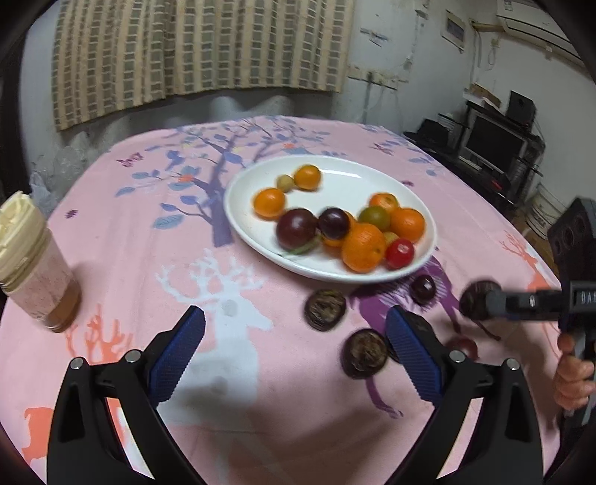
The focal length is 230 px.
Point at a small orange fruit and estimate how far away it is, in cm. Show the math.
Location: (363, 250)
Opposite edges: (348, 267), (378, 229)
Apparent span = sqrt((378 - 348)^2 + (267 - 229)^2) = 48 px
Physical span ≈ 4.4 cm
Depth = focal length * physical span / apparent span = 230 * 4.4 / 48 = 21.1 cm
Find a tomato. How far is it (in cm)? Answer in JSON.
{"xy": [400, 253], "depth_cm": 19.7}
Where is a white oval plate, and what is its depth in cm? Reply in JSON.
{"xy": [348, 184], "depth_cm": 34.2}
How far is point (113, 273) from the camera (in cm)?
18.4
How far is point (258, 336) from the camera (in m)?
0.167
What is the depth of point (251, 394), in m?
0.132
